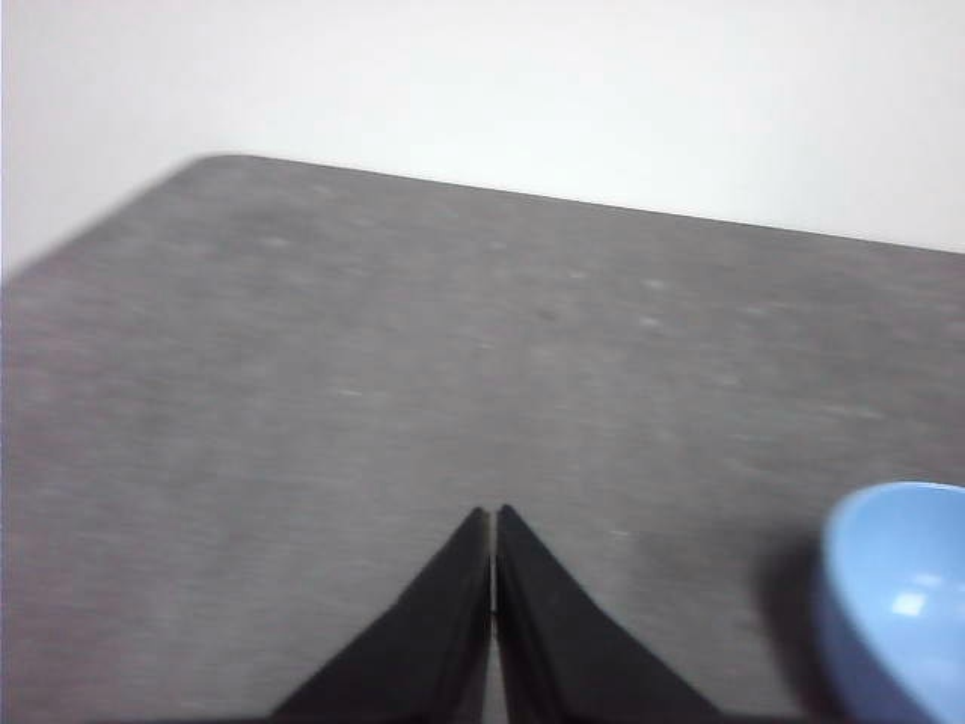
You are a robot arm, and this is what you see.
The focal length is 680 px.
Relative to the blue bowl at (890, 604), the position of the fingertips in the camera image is higher.
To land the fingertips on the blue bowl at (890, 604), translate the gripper 6.4 inches to the right, 4.8 inches down and 5.0 inches forward.
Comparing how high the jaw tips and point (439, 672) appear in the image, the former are higher.
